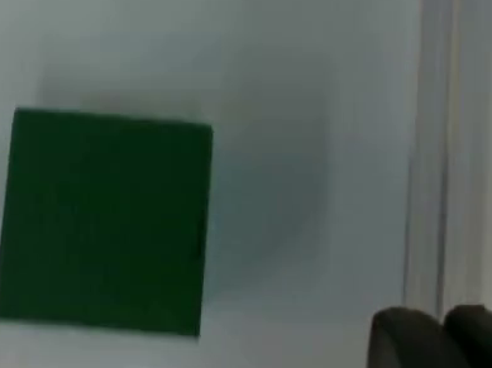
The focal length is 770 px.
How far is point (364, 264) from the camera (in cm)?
22.6
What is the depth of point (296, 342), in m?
0.224
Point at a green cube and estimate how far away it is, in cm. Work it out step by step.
Position in the image: (101, 221)
Edge pixels: (95, 327), (114, 115)
Size in the image = sqrt((114 - 95)^2 + (327 - 115)^2) = 213 px
Real size: about 5.0 cm
Distance = focal length * real size / size in the image = 770 * 5.0 / 213 = 18.1 cm
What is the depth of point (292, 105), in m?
0.233
